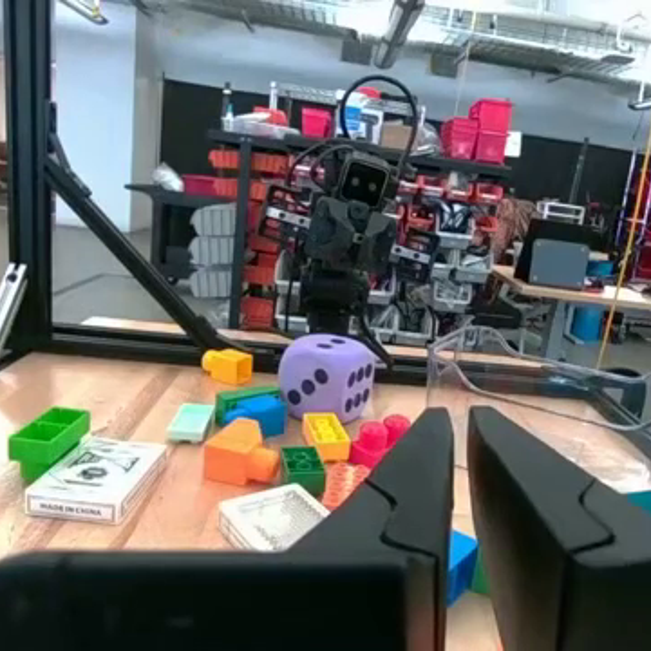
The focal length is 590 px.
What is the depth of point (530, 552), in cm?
6.8
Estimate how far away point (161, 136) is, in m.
4.882
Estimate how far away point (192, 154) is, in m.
4.887
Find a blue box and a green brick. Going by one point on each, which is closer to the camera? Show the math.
Blue box: at (462, 577), depth: about 38.0 cm
Green brick: at (301, 458), depth: about 49.9 cm
Compare the depths: 38.0 < 49.9
Answer: blue box
